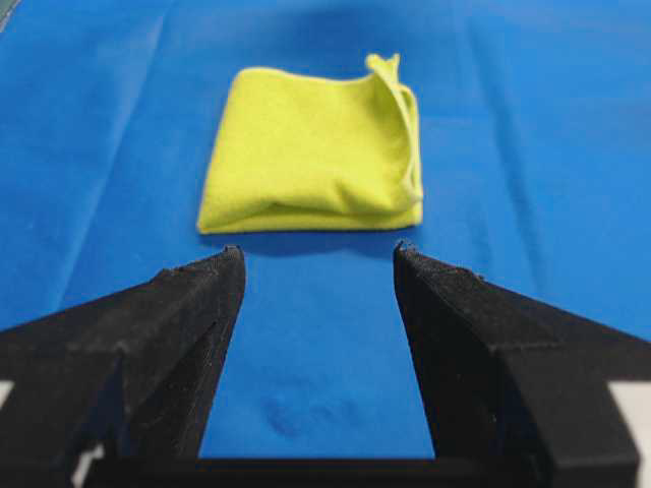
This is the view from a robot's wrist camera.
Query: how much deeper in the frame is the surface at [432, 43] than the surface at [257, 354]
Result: 18.7 cm
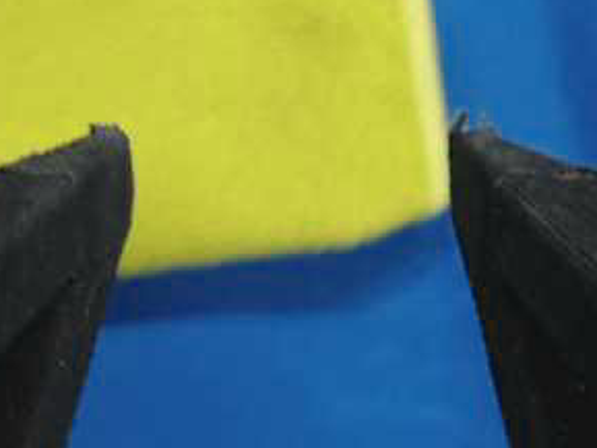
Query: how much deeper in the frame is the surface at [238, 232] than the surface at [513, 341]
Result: 9.3 cm
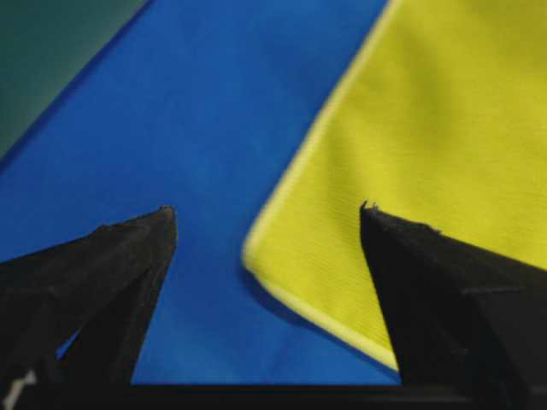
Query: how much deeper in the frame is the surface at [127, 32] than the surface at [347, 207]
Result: 4.9 cm
